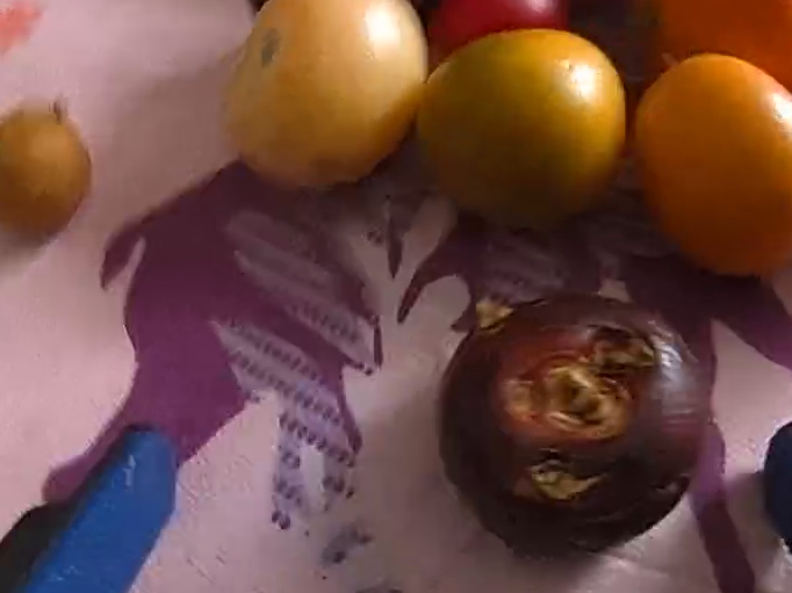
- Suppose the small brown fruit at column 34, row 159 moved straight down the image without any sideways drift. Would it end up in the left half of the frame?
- Yes
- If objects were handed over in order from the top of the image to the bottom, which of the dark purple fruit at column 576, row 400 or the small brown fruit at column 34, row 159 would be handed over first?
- The small brown fruit
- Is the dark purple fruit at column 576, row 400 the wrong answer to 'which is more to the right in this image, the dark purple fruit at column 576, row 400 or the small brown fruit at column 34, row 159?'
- No
